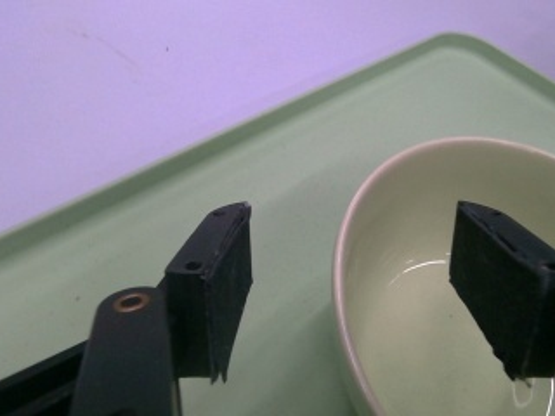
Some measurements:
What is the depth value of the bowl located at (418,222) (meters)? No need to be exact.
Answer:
Approximately 0.16 m.
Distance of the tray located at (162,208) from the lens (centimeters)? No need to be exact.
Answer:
About 18 cm from the camera.
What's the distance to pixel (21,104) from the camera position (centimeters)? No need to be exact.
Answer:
Roughly 21 cm from the viewpoint.
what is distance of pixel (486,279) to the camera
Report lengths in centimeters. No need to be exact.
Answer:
Around 8 cm.
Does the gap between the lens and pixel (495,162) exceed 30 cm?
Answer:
no
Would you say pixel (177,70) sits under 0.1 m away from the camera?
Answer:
no
